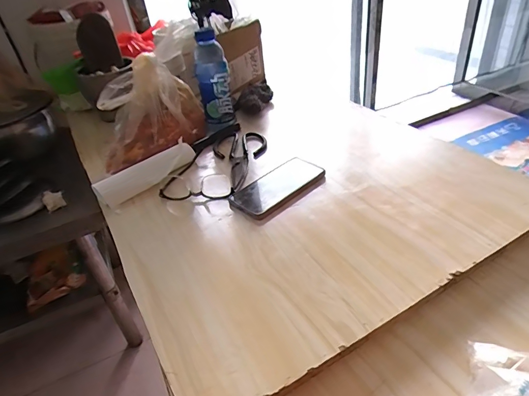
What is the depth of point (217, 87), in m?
0.746
